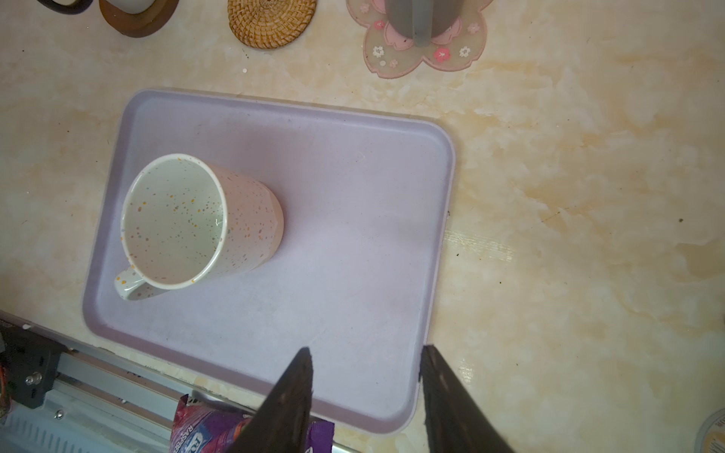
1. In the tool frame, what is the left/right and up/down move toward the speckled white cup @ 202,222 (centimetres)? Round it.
left 16 centimetres and down 3 centimetres
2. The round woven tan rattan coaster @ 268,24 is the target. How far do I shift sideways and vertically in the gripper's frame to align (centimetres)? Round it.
left 11 centimetres and up 14 centimetres
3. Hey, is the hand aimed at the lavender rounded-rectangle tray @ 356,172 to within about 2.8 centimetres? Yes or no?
yes
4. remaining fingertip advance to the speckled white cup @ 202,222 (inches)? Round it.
6 inches
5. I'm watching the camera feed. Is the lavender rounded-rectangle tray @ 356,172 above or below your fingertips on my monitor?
above
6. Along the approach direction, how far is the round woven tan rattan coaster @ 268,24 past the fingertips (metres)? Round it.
0.28 metres
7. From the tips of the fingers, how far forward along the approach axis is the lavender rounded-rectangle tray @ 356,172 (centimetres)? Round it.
19 centimetres
